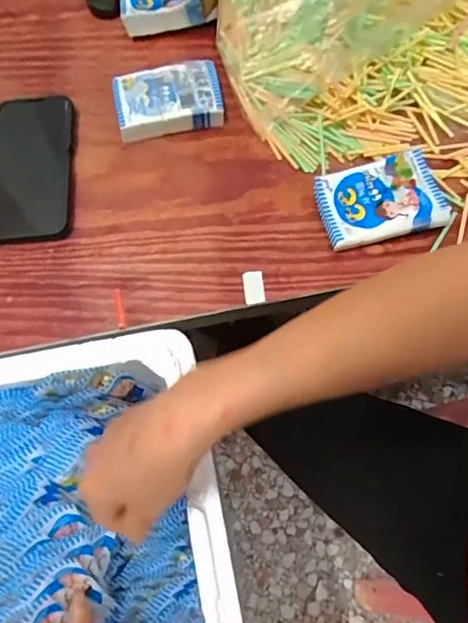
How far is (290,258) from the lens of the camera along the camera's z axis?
17.91 inches

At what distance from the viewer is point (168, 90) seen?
501 millimetres

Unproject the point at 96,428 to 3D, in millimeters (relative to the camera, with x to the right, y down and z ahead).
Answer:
(-113, 96, 408)

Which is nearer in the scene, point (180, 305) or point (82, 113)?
point (180, 305)

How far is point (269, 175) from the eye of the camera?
48.9 centimetres

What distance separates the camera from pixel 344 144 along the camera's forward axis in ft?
1.616

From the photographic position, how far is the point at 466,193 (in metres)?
0.472

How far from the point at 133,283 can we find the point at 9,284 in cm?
11.4

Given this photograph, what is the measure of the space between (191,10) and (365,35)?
0.189 m

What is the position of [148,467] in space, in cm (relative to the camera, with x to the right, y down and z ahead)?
(-5.2, 9.4, 29.9)

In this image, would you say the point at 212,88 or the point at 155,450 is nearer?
the point at 155,450

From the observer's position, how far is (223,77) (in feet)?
1.751

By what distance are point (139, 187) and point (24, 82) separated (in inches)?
7.89

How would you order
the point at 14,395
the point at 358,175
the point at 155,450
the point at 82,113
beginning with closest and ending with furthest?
the point at 155,450
the point at 14,395
the point at 358,175
the point at 82,113

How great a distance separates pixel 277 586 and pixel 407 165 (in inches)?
30.32

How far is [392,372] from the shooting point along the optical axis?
30.5 cm

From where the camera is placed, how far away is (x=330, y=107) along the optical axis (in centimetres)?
49.0

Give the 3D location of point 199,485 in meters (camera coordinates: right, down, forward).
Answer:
(-0.026, 0.130, 0.370)

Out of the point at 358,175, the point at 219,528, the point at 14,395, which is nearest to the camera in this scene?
the point at 219,528

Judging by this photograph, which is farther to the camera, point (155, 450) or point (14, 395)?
point (14, 395)

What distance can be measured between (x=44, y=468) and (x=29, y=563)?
7.1 centimetres

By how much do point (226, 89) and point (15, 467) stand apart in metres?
0.420

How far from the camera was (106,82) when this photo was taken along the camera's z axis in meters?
0.529
